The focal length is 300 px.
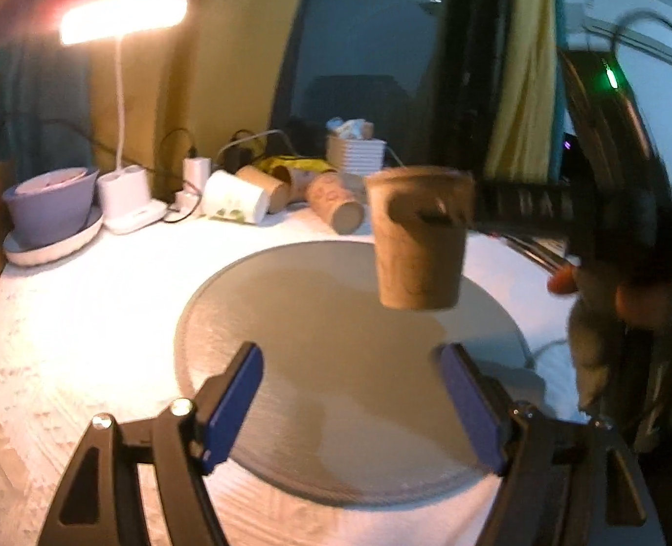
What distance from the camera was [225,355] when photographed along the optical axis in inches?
7.81

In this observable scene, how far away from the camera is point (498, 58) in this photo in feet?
2.750

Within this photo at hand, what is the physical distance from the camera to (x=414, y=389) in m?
0.189

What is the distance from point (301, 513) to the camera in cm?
11.2

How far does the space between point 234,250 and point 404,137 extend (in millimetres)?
891

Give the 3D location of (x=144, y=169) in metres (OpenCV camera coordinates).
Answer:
(-0.302, -0.161, 0.381)

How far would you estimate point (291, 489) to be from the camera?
0.401 ft

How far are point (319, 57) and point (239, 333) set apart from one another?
2.150 ft

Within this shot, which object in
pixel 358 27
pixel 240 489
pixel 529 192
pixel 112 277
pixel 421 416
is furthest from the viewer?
pixel 358 27

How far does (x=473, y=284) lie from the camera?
0.331 m

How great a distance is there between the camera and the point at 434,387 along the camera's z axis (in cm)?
19.1

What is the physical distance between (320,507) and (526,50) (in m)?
1.386

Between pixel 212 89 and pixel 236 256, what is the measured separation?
0.309 metres

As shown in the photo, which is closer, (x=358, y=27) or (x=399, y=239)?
(x=399, y=239)

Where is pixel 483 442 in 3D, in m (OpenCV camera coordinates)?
(0.042, 0.049, 0.068)

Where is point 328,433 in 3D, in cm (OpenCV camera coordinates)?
(-0.5, 9.2, 15.6)

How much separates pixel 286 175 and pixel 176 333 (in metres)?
0.346

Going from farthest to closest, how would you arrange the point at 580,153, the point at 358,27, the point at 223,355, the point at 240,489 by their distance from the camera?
the point at 580,153 > the point at 358,27 > the point at 223,355 > the point at 240,489

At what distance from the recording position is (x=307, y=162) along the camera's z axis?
553 millimetres

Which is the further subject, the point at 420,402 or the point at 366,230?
the point at 366,230

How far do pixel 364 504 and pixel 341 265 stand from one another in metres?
0.248

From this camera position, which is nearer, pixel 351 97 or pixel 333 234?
pixel 333 234

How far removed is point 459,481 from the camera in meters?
0.128
